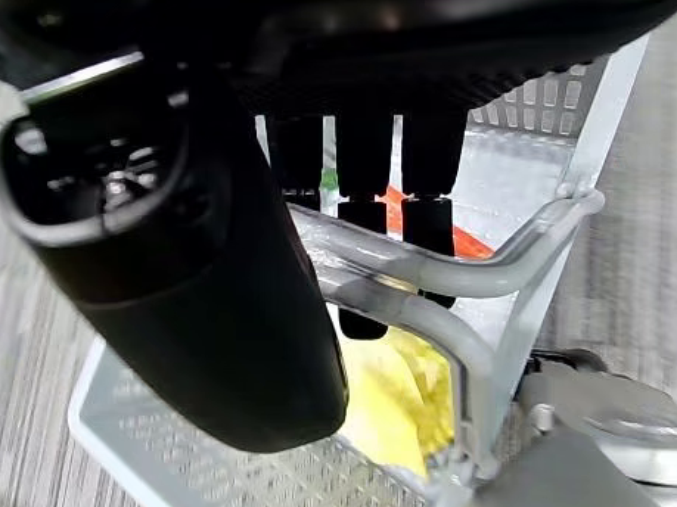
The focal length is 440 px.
The z-distance from the camera to the surface at (11,407) is thirty-five inches.
The camera depth at the surface at (606,459) is seven inches.
Between the surface at (599,291) and the surface at (483,18), the one that lies farther from the camera is the surface at (599,291).
Of the surface at (73,323) and the surface at (626,196), the one in front from the camera's view is the surface at (626,196).
The range from the camera to the surface at (418,264) is four inches.
